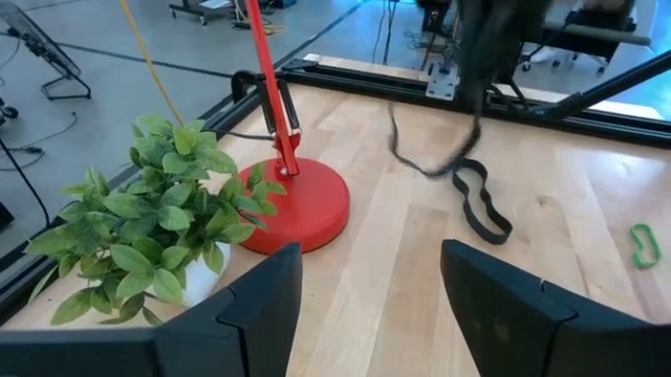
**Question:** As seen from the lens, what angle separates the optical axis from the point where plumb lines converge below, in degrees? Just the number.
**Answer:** 50

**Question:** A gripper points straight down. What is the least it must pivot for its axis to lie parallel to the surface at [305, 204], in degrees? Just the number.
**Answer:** 87

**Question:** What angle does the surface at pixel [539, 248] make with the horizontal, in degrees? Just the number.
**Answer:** 0

